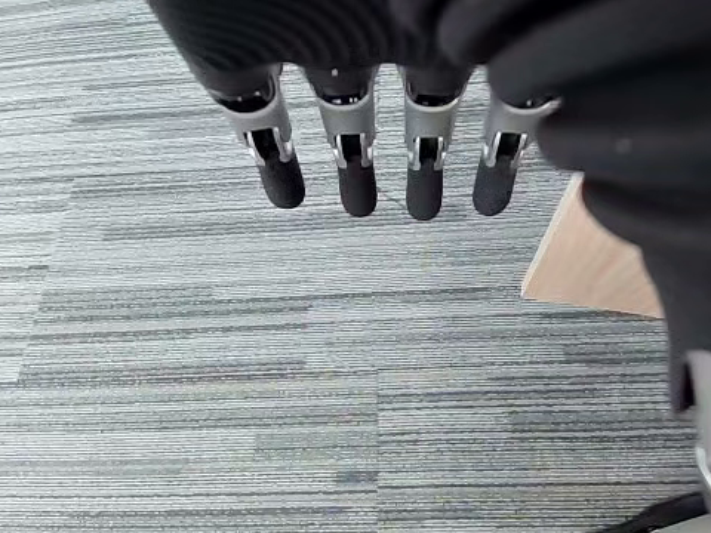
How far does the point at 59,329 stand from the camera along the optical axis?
620mm

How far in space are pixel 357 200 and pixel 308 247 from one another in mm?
445

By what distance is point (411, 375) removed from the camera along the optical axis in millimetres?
529

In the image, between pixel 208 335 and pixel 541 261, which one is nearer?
pixel 541 261

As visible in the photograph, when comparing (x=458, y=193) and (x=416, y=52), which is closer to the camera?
(x=416, y=52)

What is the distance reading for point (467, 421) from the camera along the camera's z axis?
500 mm

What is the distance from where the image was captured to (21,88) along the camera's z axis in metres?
0.802

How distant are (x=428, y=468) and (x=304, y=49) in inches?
19.67

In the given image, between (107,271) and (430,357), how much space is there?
446 millimetres

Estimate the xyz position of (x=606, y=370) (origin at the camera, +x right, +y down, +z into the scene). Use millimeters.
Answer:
(295, 123, 494)

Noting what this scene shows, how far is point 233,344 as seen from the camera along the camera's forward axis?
0.578m

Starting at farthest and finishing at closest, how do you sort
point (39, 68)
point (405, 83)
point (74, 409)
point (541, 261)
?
point (39, 68) → point (74, 409) → point (541, 261) → point (405, 83)

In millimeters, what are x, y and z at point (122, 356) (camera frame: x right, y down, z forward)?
(-286, 112, 593)

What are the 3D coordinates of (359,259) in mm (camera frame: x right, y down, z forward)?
(6, -9, 597)

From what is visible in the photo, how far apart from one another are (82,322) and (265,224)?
26.0 cm

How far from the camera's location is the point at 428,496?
0.477m

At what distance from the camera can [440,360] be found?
52.9 centimetres

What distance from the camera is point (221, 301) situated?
603 mm

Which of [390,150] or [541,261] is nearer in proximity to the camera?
[541,261]

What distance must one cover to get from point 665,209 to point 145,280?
2.153 feet

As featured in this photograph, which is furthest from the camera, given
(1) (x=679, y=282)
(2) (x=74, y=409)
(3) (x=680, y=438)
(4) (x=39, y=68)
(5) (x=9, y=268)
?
(4) (x=39, y=68)

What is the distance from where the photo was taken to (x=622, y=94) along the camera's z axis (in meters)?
0.052

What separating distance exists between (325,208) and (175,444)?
0.344 meters
